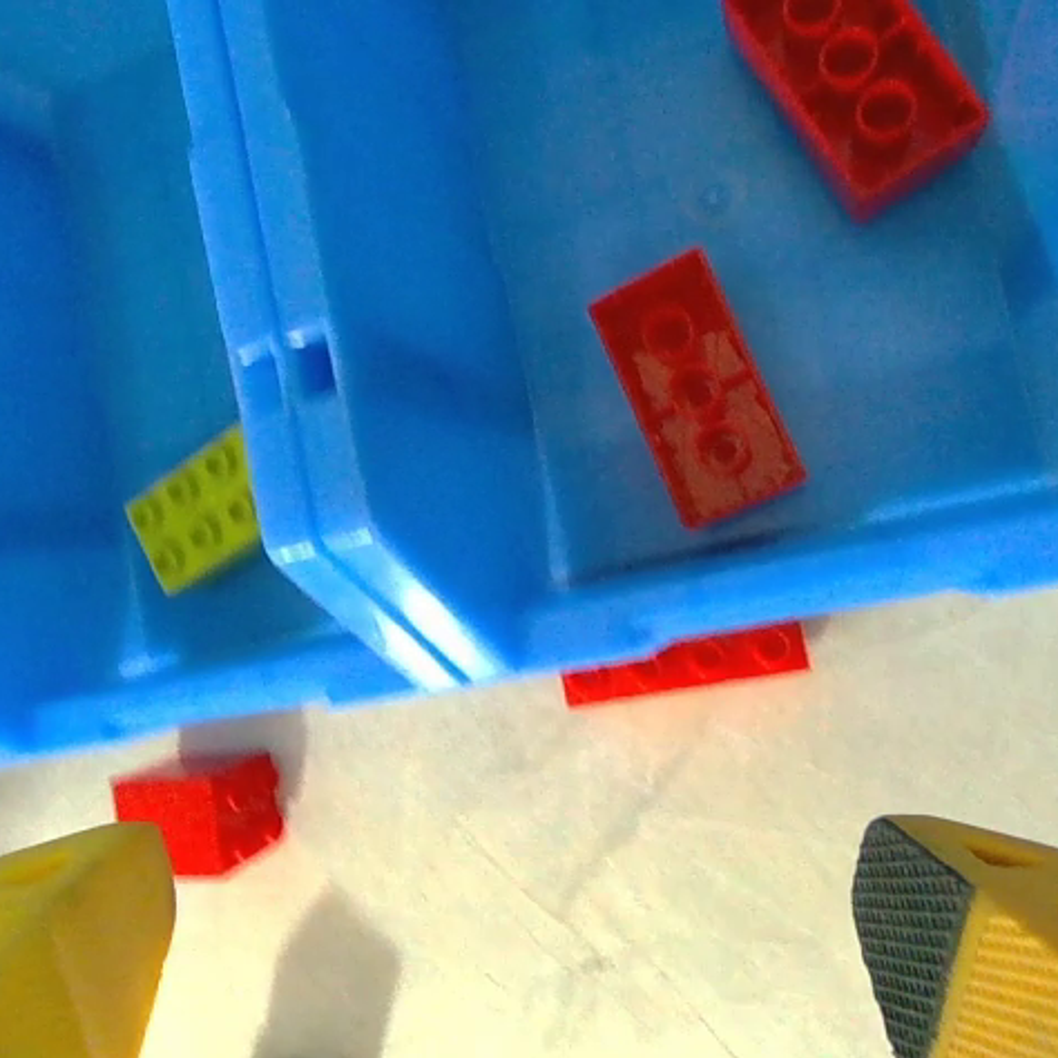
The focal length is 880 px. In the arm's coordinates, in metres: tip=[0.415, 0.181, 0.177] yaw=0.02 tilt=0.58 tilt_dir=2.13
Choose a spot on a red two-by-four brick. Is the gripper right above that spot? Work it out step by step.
Red two-by-four brick: pixel (757, 652)
Where the gripper would land: (685, 691)
Offset right in the picture ≈ 0.018 m
Offset up in the picture ≈ 0.011 m
Picture right, in the arm's axes = (cos(yaw), sin(yaw)) = (cos(0.02), sin(0.02)) = (1.000, 0.020)
Picture up, in the arm's axes = (-sin(yaw), cos(yaw)) = (-0.020, 1.000)
Move = offset right × picture right + offset up × picture up = 0.018 × (1.000, 0.020) + 0.011 × (-0.020, 1.000) = (0.018, 0.011) m
Goal = tip + move = (0.415, 0.181) + (0.018, 0.011) = (0.433, 0.192) m
Distance to move = √(0.018² + 0.011²) = 0.021 m
Lined up (within 0.02 m)? 0.021 ≥ 0.02, so no
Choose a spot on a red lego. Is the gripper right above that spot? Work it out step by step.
Red lego: pixel (697, 391)
Where the gripper would land: (685, 691)
Offset right in the picture ≈ 0.005 m
Offset up in the picture ≈ 0.076 m
Picture right, in the arm's axes = (cos(yaw), sin(yaw)) = (cos(0.02), sin(0.02)) = (1.000, 0.020)
Picture up, in the arm's axes = (-sin(yaw), cos(yaw)) = (-0.020, 1.000)
Move = offset right × picture right + offset up × picture up = 0.005 × (1.000, 0.020) + 0.076 × (-0.020, 1.000) = (0.003, 0.076) m
Goal = tip + move = (0.415, 0.181) + (0.003, 0.076) = (0.418, 0.257) m
Distance to move = √(0.003² + 0.076²) = 0.076 m
Lined up (within 0.02 m)? 0.076 ≥ 0.02, so no
